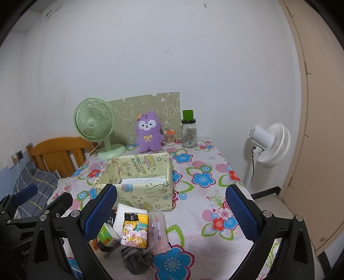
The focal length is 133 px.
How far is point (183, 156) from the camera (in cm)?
58.9
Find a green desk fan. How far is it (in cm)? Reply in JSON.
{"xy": [95, 127], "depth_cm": 52.6}
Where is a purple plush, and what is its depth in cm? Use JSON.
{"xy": [149, 133], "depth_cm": 65.8}
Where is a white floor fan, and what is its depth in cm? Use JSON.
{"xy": [268, 144], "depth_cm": 61.7}
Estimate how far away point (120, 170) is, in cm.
43.5
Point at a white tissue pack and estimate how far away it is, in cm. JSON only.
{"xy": [121, 223], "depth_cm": 24.5}
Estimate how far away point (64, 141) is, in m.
0.738
